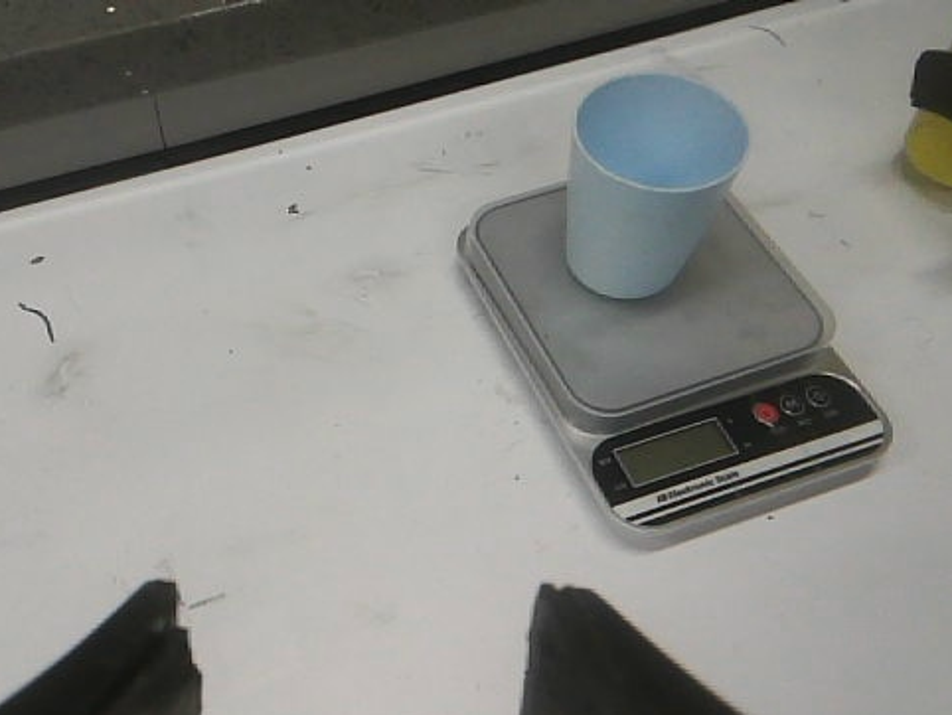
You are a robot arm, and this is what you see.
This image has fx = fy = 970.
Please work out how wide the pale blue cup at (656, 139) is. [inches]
2.7

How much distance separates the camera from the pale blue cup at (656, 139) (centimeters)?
45.8

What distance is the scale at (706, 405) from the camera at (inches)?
18.0

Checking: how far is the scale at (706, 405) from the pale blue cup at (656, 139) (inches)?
5.0

